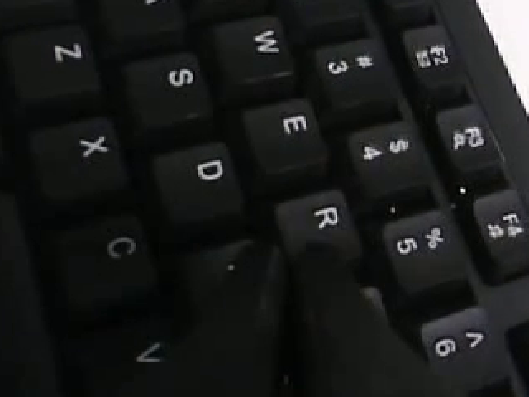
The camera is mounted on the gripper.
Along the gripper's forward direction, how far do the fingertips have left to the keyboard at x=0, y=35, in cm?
about 4.4 centimeters
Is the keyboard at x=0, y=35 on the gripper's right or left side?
left
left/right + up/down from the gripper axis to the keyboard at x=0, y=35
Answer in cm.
left by 5.1 centimeters, then up by 3.6 centimeters
